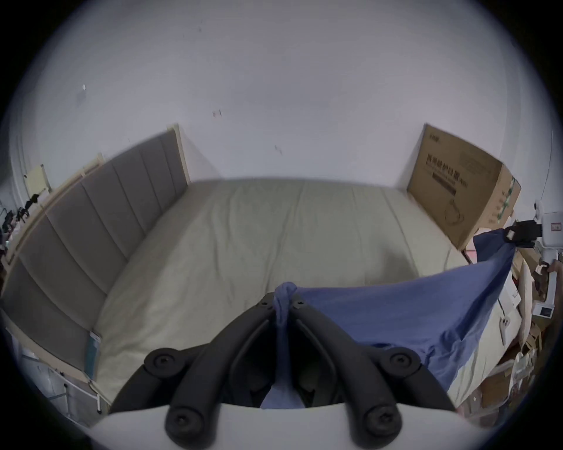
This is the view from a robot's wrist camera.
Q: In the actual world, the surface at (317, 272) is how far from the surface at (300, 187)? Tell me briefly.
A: Around 52.1 centimetres.
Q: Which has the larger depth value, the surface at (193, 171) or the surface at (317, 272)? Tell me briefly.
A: The farther one is the surface at (193, 171).
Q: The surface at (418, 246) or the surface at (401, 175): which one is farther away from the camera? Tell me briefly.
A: The surface at (401, 175) is deeper.
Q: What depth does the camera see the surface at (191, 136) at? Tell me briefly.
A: Roughly 77.8 centimetres.
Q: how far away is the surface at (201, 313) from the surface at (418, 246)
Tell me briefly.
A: Just about 79.5 centimetres.
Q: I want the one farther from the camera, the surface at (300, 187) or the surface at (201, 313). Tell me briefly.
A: Looks like the surface at (300, 187).
